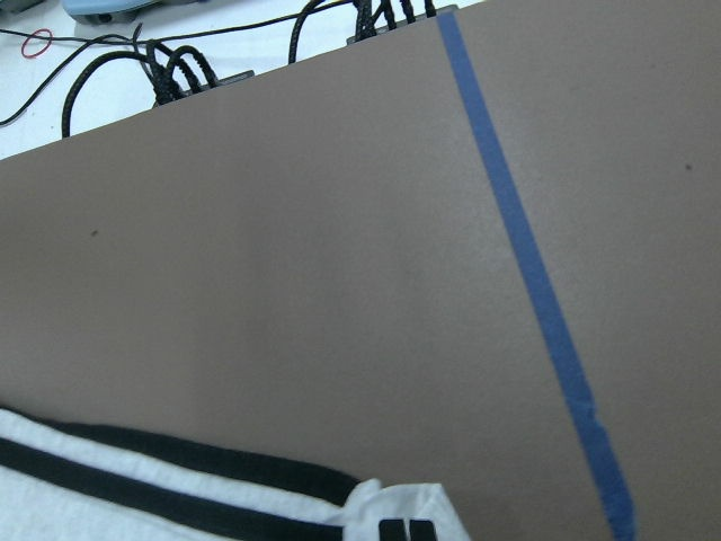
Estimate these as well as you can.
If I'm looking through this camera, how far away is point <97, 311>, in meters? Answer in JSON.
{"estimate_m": 0.267}
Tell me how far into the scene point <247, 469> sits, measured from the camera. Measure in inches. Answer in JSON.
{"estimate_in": 8.4}
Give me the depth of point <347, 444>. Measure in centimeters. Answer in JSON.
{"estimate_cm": 21.1}
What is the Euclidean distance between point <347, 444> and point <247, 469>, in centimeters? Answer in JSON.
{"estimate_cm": 4.3}
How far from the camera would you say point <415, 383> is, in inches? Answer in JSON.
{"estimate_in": 8.4}
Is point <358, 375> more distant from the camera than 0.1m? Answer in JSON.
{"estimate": true}
